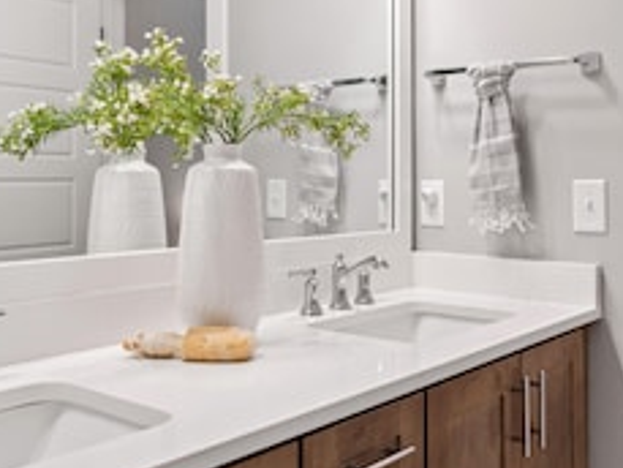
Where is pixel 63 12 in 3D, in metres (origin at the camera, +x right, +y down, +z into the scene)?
(-0.44, -0.41, 1.50)

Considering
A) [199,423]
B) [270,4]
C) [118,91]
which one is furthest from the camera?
[270,4]

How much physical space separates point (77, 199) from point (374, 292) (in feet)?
2.93

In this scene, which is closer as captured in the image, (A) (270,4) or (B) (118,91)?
(B) (118,91)

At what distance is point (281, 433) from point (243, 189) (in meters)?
0.58

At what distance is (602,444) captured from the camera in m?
1.96

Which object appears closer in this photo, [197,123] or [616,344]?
[197,123]

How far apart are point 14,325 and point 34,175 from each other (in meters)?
0.26

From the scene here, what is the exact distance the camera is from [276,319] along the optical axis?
1.90 m

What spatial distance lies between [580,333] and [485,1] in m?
0.89

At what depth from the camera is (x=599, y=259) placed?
6.39ft

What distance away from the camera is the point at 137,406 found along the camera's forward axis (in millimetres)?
1191

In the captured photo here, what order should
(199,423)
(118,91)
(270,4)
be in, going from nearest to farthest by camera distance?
(199,423)
(118,91)
(270,4)

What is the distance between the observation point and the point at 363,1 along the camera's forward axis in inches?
85.5

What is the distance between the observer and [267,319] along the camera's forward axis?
1.89 metres

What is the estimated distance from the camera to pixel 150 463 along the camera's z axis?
95 centimetres

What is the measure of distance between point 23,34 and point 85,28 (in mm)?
121

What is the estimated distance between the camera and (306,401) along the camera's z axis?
46.7 inches

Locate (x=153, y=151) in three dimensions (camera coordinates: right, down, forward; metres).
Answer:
(-0.31, -0.17, 1.67)

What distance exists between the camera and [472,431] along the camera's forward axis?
151 centimetres

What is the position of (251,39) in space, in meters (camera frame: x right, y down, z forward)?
(-0.13, -0.45, 1.88)

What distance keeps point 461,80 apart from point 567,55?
0.32 meters

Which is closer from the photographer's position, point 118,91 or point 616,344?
point 118,91
